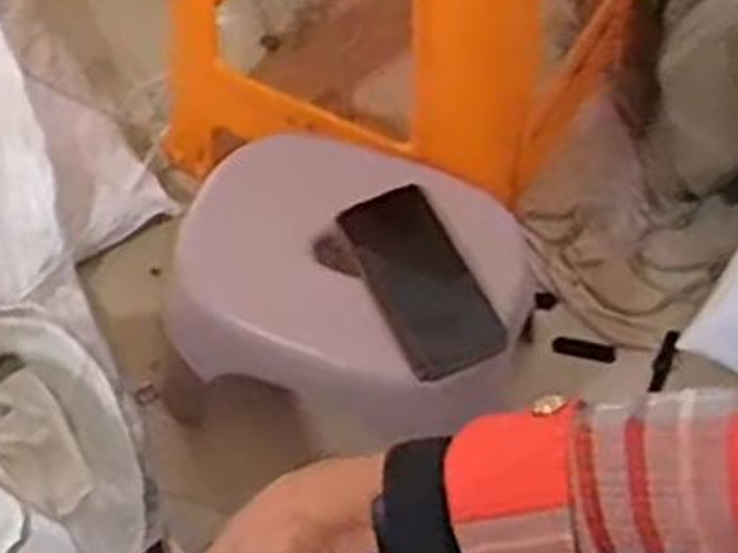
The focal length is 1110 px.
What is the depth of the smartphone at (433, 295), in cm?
85.7
